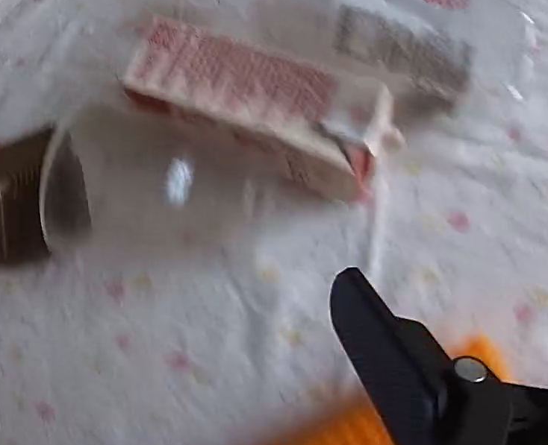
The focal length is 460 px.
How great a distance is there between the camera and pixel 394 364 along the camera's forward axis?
0.297ft

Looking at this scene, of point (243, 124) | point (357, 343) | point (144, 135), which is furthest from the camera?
point (144, 135)

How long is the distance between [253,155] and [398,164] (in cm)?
7.0

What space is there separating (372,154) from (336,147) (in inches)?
0.54

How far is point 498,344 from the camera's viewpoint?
0.19 meters

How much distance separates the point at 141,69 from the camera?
18.4 cm

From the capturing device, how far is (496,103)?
216mm

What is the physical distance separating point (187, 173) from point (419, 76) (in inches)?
4.74

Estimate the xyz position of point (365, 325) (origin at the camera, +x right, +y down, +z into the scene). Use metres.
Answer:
(0.022, 0.024, 0.105)

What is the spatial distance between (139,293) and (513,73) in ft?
0.63

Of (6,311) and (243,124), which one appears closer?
(243,124)

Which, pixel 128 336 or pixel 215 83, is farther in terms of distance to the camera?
pixel 128 336

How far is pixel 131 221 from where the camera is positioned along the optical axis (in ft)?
0.73

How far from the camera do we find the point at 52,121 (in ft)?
0.80

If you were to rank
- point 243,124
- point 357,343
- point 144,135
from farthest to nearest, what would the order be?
point 144,135 > point 243,124 > point 357,343

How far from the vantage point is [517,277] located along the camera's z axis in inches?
7.66

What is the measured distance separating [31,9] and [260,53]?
0.686 feet

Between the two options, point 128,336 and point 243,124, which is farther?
point 128,336

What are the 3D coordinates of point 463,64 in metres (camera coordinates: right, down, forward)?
(0.079, -0.058, 0.167)

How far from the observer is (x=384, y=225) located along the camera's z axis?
8.19 inches

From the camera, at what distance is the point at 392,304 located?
7.84 inches

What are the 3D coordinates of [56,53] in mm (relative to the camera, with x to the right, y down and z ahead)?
(-137, -108, 256)

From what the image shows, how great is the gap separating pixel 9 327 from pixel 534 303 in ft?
0.86
